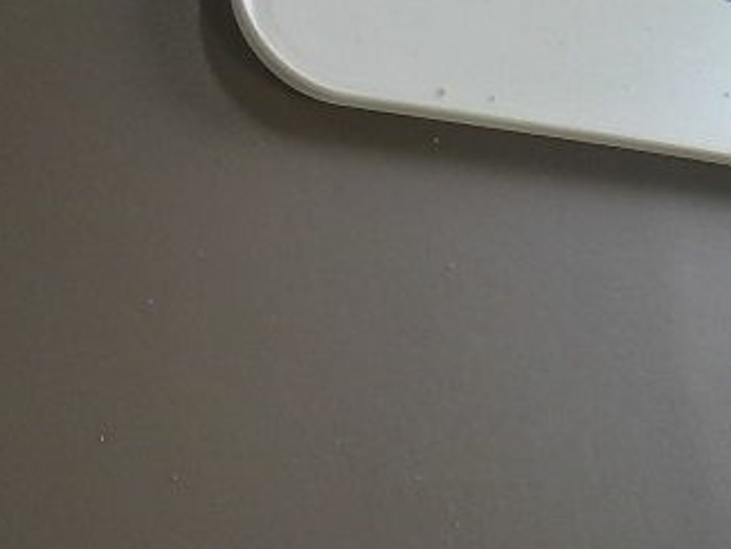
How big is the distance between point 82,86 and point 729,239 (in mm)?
230

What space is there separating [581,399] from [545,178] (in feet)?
0.246

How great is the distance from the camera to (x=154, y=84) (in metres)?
0.307

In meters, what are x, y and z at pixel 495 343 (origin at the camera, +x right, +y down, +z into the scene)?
(0.041, 0.022, 0.329)

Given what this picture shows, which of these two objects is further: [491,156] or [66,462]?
[491,156]

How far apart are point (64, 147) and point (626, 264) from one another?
18.7cm

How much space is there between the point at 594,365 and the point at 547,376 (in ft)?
0.063

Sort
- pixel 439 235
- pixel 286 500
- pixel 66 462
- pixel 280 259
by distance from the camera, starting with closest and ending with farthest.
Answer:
pixel 66 462 < pixel 286 500 < pixel 280 259 < pixel 439 235

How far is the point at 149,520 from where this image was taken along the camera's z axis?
271 mm

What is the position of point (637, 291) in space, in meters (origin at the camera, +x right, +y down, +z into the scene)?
(0.092, 0.006, 0.358)

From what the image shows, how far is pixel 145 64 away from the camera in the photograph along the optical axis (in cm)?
30.8

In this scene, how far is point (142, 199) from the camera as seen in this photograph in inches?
11.64

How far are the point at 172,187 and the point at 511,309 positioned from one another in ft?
0.371

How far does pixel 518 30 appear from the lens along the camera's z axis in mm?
368

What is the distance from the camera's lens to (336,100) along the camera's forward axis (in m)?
0.325

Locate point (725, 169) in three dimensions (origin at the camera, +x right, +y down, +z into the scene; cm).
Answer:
(13.2, -3.8, 39.0)

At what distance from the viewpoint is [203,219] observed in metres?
0.302

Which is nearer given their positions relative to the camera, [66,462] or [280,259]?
[66,462]

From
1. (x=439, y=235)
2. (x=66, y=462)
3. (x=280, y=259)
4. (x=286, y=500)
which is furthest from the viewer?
(x=439, y=235)

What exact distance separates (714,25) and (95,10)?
23.2 cm

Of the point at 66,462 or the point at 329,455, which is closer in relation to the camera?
the point at 66,462

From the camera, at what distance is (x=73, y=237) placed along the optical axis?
28.5 centimetres

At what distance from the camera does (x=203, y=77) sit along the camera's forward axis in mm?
314
